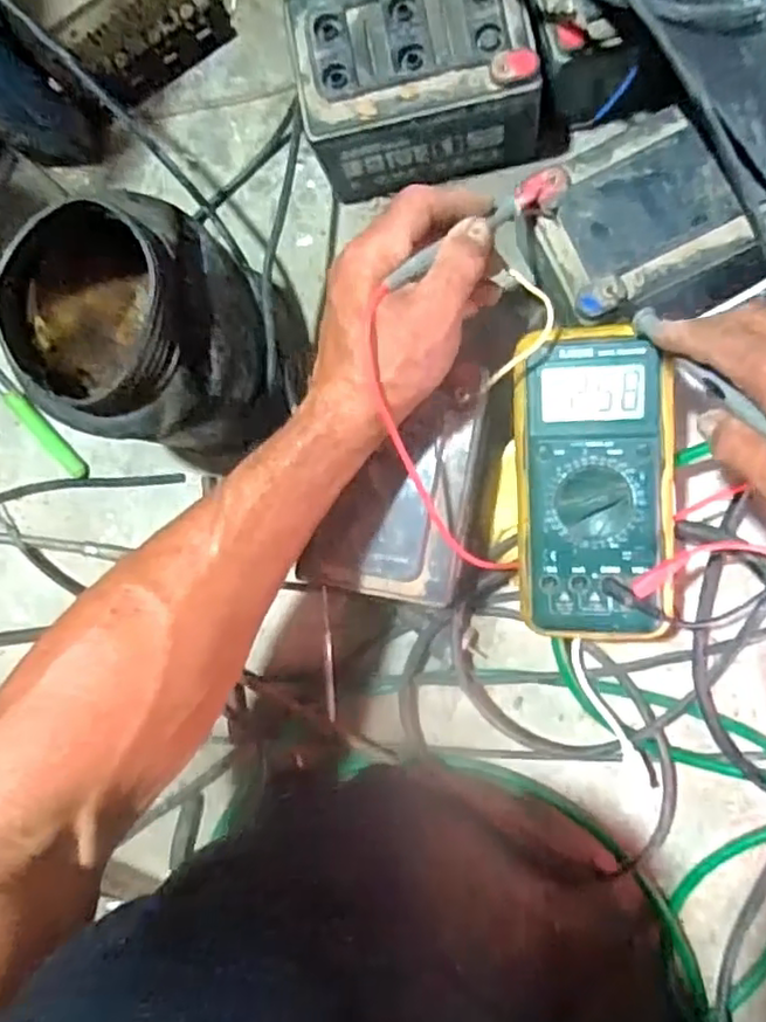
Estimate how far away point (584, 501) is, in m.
0.426
